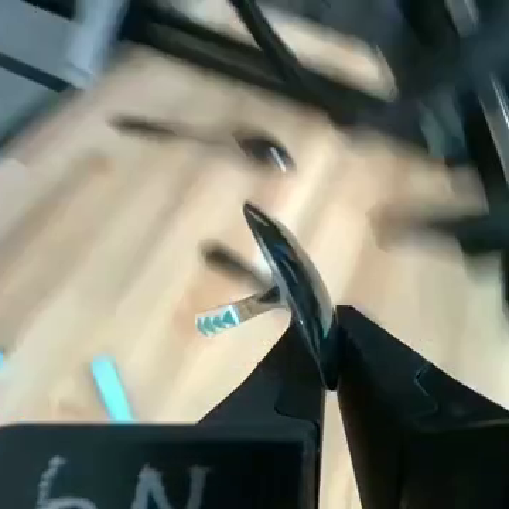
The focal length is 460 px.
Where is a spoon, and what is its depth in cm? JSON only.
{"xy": [260, 147], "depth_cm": 52.6}
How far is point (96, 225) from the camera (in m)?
0.43
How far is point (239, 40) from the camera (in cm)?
61.4
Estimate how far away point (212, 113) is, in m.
0.55
